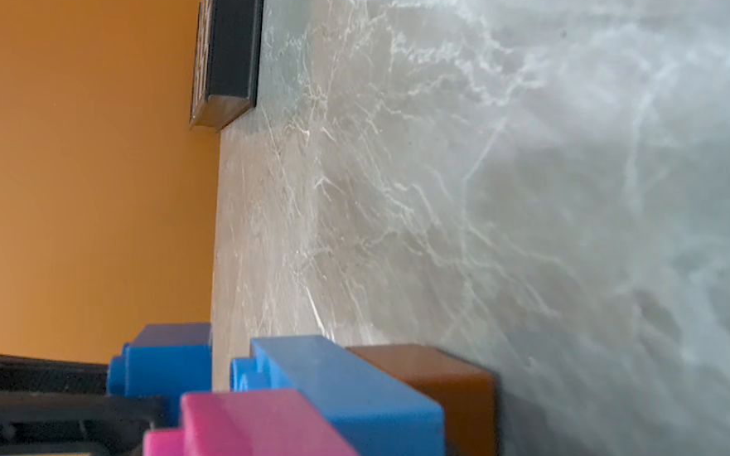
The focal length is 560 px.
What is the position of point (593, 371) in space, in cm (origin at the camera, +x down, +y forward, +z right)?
(1.9, 9.2, 3.4)

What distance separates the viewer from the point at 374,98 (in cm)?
18.1

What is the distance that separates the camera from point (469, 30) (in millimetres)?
127

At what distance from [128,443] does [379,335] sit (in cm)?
7.5

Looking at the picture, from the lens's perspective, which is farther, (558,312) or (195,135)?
(195,135)

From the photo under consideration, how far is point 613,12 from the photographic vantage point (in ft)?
0.288

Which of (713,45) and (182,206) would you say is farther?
(182,206)

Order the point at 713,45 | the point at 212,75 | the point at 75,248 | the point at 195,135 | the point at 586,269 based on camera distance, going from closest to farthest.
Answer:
the point at 713,45 < the point at 586,269 < the point at 212,75 < the point at 75,248 < the point at 195,135

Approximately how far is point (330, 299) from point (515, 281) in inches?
4.57

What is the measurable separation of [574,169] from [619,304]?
2.1 centimetres

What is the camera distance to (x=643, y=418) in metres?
0.084

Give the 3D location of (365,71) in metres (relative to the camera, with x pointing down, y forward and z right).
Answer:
(-0.051, 0.190, -0.001)

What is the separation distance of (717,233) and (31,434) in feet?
0.406

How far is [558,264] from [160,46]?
0.703m

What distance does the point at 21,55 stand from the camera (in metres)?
0.629

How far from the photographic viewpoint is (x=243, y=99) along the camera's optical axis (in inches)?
16.29

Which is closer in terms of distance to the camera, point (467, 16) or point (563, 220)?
point (563, 220)

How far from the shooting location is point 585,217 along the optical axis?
93 mm

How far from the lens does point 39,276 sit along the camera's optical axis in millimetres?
636

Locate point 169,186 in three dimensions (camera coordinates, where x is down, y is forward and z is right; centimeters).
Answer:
(-5.1, 68.8, -25.3)

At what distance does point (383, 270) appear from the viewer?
0.559 ft

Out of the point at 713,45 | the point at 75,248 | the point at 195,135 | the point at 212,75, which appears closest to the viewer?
the point at 713,45
